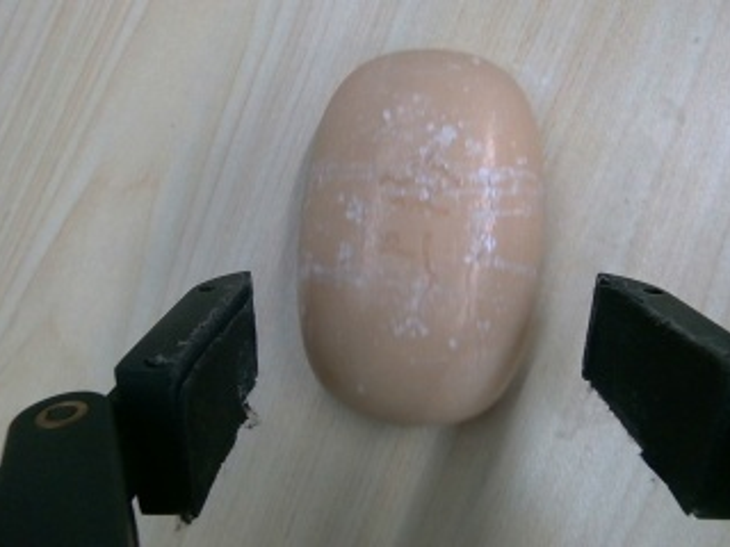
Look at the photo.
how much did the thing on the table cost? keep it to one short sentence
i can't tell its price from a photo.
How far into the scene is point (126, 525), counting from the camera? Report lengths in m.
about 0.049 metres
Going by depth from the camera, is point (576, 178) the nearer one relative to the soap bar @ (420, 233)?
no
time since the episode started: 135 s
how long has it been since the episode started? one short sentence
it's been 135 seconds since the episode started.
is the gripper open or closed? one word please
open
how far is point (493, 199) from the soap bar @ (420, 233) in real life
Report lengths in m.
about 0.018 metres
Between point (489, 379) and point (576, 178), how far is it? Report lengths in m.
about 0.061 metres
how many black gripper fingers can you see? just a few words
two black fingers
